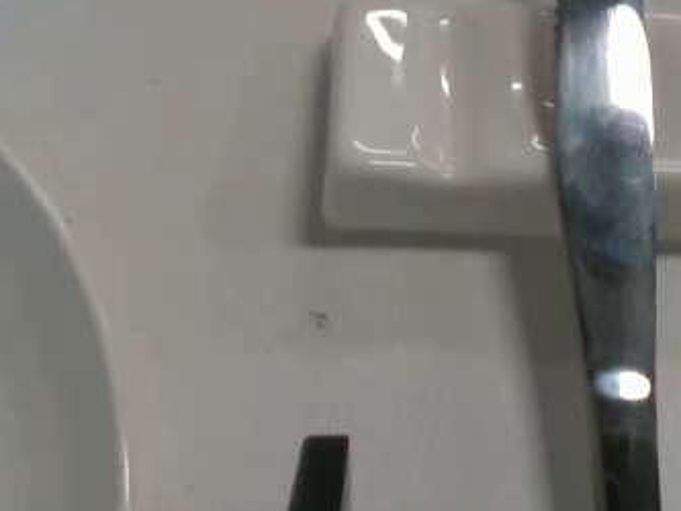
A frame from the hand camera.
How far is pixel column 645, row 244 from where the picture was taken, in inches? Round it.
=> 8 inches.
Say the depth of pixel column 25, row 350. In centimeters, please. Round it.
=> 20 centimeters.
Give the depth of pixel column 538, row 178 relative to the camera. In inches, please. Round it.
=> 8 inches.
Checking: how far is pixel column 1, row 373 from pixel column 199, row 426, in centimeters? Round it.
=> 3 centimeters.
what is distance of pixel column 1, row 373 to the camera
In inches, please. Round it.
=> 8 inches.
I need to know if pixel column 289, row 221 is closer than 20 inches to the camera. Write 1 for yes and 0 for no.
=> 1
